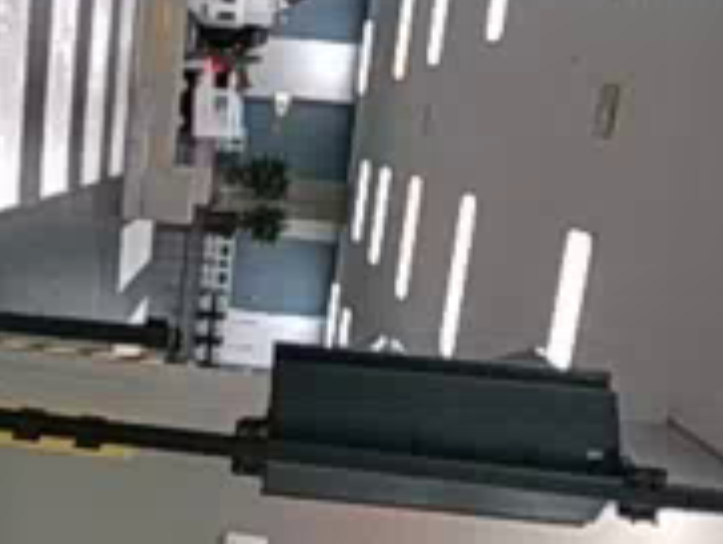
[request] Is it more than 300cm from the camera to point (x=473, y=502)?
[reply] no
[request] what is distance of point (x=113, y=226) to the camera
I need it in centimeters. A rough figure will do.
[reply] 634cm
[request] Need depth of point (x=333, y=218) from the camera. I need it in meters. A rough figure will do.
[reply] 10.36m
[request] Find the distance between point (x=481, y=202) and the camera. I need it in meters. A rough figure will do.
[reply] 6.58m
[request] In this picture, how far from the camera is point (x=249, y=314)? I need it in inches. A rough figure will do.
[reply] 409in
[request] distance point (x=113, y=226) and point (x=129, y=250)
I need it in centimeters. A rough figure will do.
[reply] 88cm
